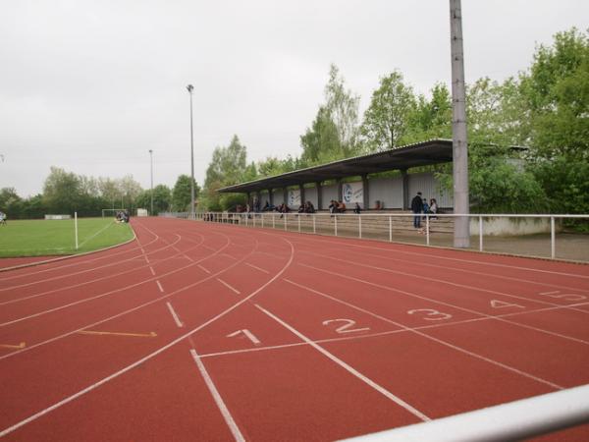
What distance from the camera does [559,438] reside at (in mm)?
2965

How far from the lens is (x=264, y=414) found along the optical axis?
11.3ft

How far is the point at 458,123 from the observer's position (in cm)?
1497

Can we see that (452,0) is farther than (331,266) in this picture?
Yes

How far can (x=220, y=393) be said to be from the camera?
387 centimetres

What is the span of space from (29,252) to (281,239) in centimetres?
1086

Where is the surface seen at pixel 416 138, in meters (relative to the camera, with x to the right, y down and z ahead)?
(10.68, -7.16, 36.84)

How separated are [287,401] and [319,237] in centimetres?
1859

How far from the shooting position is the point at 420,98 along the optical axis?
43656 millimetres

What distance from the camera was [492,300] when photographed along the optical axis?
7.25 m

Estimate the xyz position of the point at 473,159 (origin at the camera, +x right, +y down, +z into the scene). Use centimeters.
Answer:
(844, -289, 1986)

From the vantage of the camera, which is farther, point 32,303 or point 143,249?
point 143,249

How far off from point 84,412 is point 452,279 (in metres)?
7.74

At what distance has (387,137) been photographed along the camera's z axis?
45.7 m

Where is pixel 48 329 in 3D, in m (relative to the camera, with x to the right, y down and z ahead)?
(-3.61, 1.59, 6.20)

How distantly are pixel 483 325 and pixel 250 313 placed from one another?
341cm

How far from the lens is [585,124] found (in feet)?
68.4

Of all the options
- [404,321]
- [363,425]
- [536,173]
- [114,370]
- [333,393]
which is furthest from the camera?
[536,173]

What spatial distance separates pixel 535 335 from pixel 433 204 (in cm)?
1563

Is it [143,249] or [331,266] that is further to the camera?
[143,249]

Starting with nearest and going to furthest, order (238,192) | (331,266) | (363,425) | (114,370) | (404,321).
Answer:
(363,425) < (114,370) < (404,321) < (331,266) < (238,192)

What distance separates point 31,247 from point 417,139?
2951 centimetres

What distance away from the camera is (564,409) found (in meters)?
0.94
